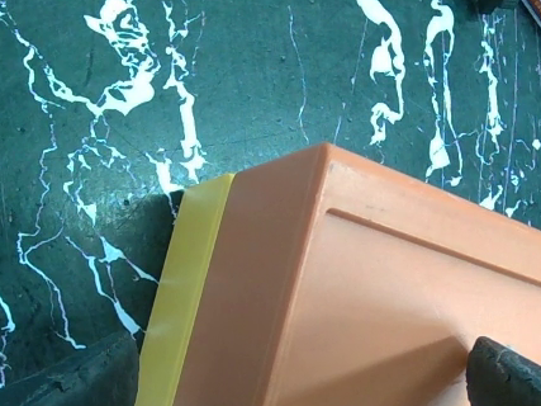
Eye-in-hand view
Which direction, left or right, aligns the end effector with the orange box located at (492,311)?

right

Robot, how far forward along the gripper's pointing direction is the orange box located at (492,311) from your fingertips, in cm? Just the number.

0.8

